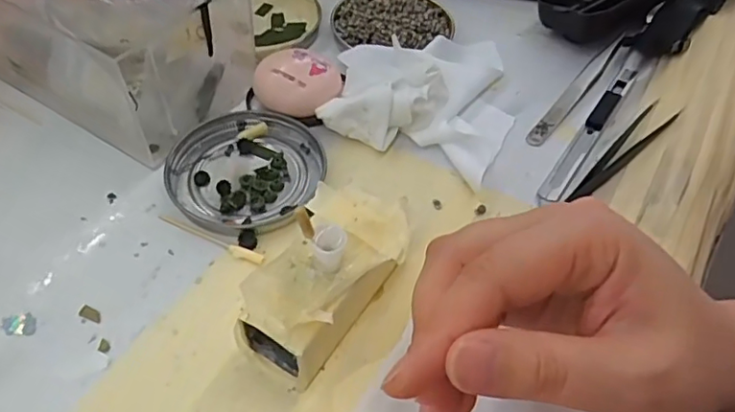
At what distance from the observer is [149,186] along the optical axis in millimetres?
300

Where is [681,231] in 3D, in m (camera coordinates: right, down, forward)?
(0.158, 0.013, 0.296)

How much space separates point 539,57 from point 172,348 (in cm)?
28.8

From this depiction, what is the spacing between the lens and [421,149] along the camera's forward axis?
324mm

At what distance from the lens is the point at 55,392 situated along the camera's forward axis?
0.233 meters

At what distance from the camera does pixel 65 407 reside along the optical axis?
0.229 metres

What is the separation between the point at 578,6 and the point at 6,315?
0.390 meters

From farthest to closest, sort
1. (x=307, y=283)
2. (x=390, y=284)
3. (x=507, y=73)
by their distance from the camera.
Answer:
(x=507, y=73), (x=390, y=284), (x=307, y=283)

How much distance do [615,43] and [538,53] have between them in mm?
48

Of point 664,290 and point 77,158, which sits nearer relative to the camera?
point 664,290

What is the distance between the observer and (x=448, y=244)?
0.645ft

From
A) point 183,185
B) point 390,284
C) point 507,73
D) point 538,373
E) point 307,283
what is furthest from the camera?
point 507,73

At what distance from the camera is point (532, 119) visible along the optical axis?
0.344 meters

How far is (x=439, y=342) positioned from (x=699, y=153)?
236 millimetres

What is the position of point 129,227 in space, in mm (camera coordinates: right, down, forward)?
(-115, 10, 284)

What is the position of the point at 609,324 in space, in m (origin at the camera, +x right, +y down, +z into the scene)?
(0.075, 0.036, 0.181)

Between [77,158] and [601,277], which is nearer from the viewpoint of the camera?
[601,277]

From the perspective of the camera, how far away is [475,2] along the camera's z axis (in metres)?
0.431

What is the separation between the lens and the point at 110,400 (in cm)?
23.1

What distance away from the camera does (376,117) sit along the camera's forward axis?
1.032 feet

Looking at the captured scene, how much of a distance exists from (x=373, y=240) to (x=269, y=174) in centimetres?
8.7

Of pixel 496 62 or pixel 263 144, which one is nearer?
pixel 263 144

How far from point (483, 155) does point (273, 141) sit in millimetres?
114
